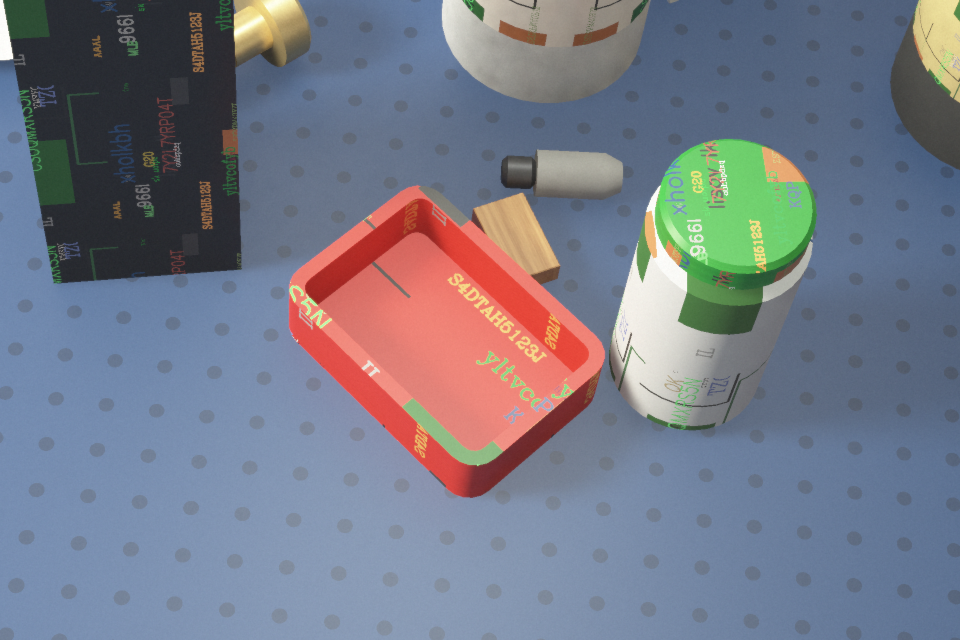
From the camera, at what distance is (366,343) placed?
861 mm

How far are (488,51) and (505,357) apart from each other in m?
0.136

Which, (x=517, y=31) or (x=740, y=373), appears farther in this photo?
(x=517, y=31)

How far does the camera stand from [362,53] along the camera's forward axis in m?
0.934

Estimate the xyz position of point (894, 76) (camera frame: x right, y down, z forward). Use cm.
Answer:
(18.0, -10.5, 94.1)

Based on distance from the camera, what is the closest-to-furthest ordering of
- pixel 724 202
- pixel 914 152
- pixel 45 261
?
pixel 724 202
pixel 45 261
pixel 914 152

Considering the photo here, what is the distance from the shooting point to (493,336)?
867 millimetres

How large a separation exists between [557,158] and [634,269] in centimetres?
10.6

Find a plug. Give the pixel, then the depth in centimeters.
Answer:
[564,174], 89.0 centimeters

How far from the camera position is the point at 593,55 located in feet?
2.970

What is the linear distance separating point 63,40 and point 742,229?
9.49 inches

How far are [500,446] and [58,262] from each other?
190 millimetres

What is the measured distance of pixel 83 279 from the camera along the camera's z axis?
866mm

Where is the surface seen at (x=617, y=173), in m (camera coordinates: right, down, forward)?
(0.057, -0.060, 0.894)

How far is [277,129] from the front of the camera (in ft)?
2.989

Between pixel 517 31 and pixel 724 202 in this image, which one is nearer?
pixel 724 202

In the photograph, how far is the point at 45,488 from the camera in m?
0.823

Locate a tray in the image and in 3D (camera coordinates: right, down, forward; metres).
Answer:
[444,340], at (-0.014, 0.008, 0.864)

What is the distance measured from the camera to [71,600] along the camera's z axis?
0.802m
